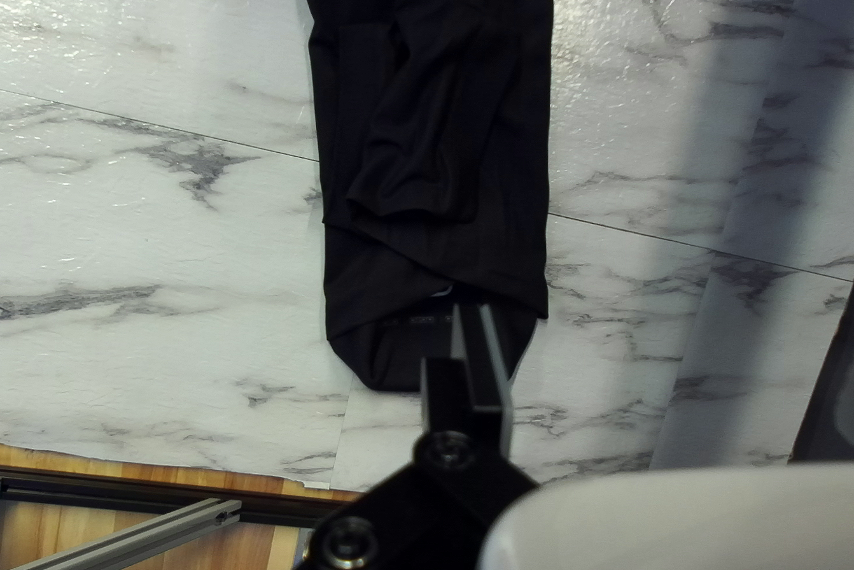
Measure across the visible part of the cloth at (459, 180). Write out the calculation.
Actual size ≈ 18.6 cm
Edge pixels: (321, 180), (546, 180)
Size in the image = 546 - 321 = 225 px
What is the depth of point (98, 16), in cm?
47.8
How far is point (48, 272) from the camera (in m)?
0.512
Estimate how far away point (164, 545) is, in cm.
50.7
